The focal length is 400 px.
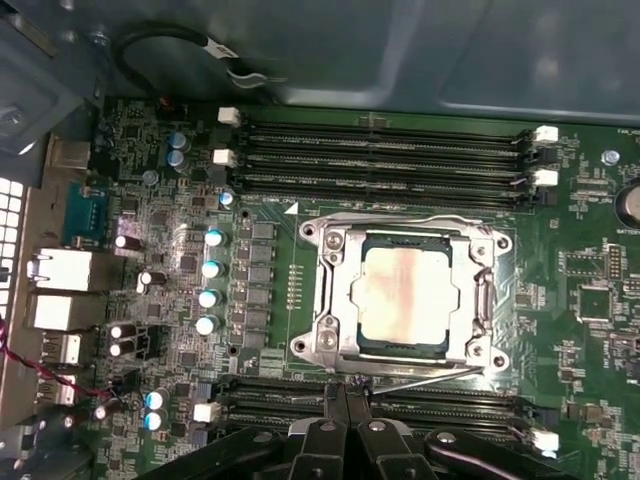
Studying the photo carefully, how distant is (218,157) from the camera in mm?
182

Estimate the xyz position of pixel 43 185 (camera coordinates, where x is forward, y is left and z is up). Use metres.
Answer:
(0.172, 0.121, 0.026)

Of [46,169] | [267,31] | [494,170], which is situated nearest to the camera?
[267,31]

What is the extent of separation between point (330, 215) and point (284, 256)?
0.030 metres

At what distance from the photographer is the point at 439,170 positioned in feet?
0.640

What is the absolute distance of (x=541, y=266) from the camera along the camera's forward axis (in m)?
0.192

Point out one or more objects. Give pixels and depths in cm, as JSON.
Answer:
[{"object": "cpu", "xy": [410, 296], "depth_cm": 18.4}, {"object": "green motherboard", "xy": [591, 299], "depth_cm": 19.0}, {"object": "metal-framed socket", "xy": [330, 290], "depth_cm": 18.9}]

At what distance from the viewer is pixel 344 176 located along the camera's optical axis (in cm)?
19.6

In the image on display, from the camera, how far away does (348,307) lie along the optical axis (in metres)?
0.186

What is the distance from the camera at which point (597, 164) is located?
19.6 cm

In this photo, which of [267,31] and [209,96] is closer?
[267,31]

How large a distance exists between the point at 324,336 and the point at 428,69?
126mm

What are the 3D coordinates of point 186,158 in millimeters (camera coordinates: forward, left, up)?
(196, 66, 43)

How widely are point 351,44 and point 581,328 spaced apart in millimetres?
168

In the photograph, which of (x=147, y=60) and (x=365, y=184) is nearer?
(x=147, y=60)

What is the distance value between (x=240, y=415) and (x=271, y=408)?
0.015 metres

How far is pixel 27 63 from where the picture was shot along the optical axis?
12.7cm

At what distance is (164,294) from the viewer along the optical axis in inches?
7.67
